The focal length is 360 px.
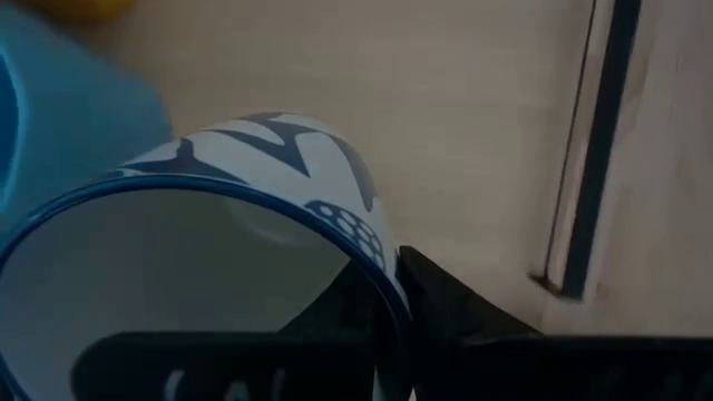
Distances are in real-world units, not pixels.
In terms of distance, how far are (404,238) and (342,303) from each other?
5.13 inches

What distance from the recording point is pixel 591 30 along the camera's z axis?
0.18 metres

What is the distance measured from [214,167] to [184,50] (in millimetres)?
142

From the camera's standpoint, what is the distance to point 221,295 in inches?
5.52

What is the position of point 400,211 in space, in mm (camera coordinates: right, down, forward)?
(22, 4, 196)

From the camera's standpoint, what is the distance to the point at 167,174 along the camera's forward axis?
7.6 cm

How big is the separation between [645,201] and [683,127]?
7.5cm

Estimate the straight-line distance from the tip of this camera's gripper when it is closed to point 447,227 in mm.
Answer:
95

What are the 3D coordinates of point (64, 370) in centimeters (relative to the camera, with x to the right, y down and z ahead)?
(-8.7, 4.9, 10.5)

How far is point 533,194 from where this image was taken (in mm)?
195

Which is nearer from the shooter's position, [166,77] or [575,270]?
[575,270]

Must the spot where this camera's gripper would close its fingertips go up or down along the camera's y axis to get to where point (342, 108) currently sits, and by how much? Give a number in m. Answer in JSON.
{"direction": "up", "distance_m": 0.069}

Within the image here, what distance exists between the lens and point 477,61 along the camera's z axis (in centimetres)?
18.8

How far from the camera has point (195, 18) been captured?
7.26 inches

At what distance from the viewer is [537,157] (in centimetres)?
19.3

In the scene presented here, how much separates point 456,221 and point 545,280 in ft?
0.19

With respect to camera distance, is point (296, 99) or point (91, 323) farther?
point (296, 99)

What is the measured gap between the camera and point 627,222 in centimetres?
34.6

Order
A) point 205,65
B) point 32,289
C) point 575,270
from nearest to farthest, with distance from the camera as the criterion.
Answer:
point 32,289 < point 575,270 < point 205,65

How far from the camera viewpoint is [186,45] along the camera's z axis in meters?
0.19

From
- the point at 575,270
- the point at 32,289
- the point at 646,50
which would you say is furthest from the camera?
the point at 646,50

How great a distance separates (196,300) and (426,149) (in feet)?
0.43

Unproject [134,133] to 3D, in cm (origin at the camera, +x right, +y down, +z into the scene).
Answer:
(-10.6, -3.4, 16.9)

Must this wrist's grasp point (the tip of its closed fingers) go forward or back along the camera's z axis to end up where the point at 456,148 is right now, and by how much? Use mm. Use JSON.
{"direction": "forward", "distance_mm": 83}

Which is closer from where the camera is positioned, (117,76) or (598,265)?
(117,76)

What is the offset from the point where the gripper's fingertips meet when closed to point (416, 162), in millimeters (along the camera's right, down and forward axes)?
(20, -42, 83)

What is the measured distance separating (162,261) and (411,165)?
4.92 inches
